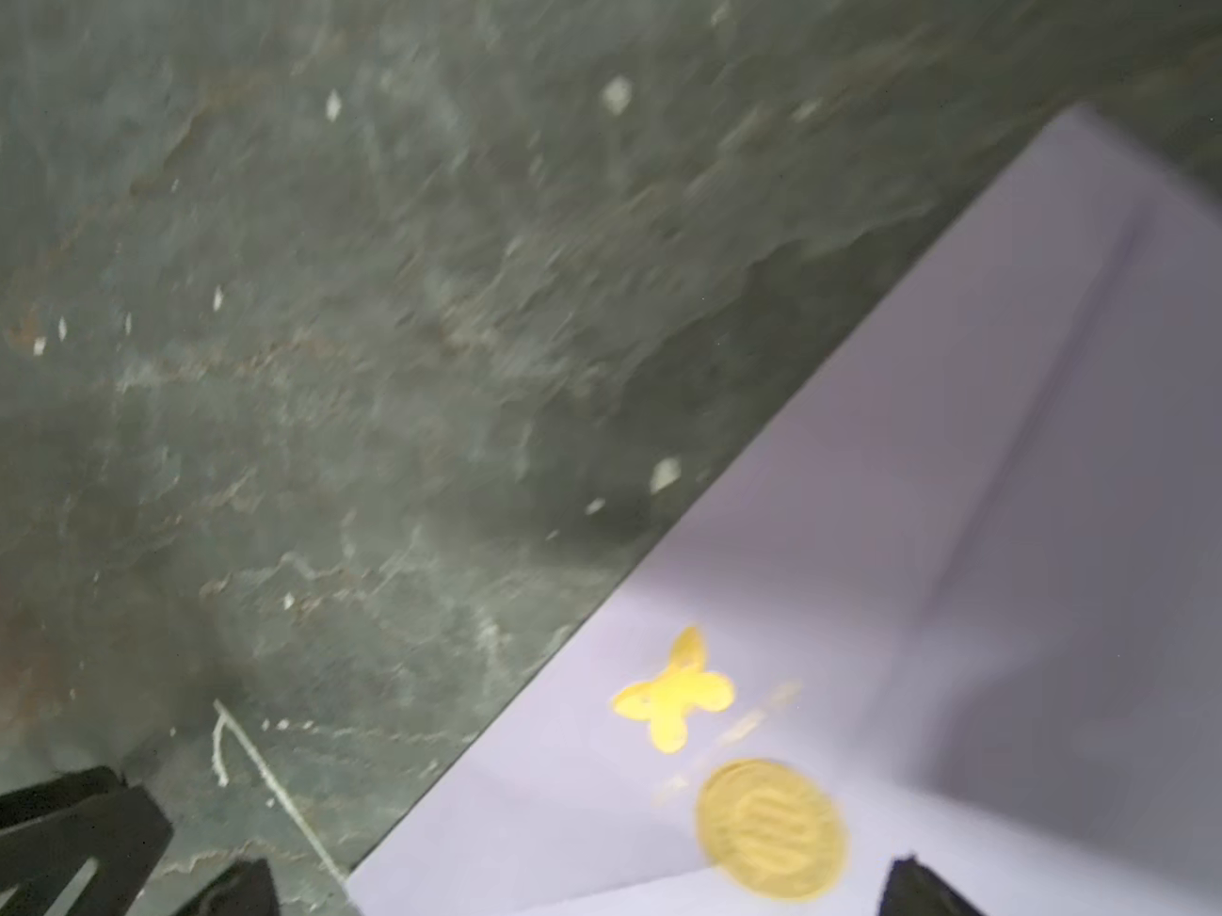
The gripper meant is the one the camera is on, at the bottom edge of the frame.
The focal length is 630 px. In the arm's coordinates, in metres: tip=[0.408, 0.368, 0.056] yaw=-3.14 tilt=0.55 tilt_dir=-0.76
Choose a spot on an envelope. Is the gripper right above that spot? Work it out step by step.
Envelope: pixel (1094, 582)
Going straight down, the gripper lands at: (671, 771)
Gap right in the image ≈ 0.069 m
Gap up in the image ≈ 0.043 m
Image right, in the arm's axes = (cos(yaw), sin(yaw)) = (cos(-3.14), sin(-3.14)) = (-1.000, -0.002)
Image up, in the arm's axes = (-sin(yaw), cos(yaw)) = (0.002, -1.000)
Move = gap right × image right + gap up × image up = 0.069 × (-1.000, -0.002) + 0.043 × (0.002, -1.000) = (-0.069, -0.043) m
New position = tip + move = (0.408, 0.368) + (-0.069, -0.043) = (0.339, 0.325) m
Distance to move = √((-0.069)² + (-0.043)²) = 0.081 m
Lined up (within 0.02 m)? 0.081 ≥ 0.02, so no
